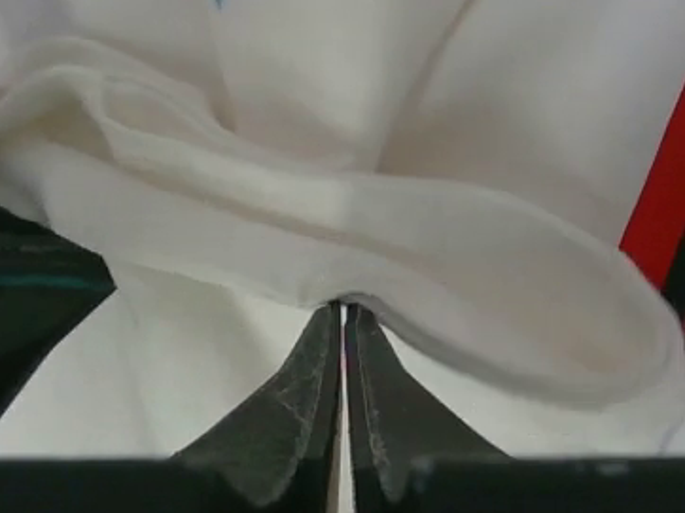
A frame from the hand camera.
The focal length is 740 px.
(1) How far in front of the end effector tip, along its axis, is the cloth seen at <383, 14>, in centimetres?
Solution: 5.4
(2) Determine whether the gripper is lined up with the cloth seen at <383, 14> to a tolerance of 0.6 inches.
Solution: Nope.
